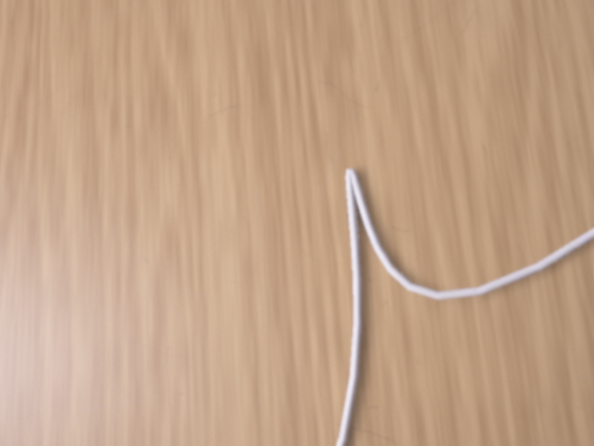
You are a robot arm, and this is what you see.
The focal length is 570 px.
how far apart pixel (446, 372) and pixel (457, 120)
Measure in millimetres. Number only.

111

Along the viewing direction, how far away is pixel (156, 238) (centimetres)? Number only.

28.5

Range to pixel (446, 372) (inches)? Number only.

9.3

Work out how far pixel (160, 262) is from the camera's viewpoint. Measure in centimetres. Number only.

28.1

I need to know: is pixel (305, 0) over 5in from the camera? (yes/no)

Yes.

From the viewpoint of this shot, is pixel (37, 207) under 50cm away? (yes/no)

Yes.

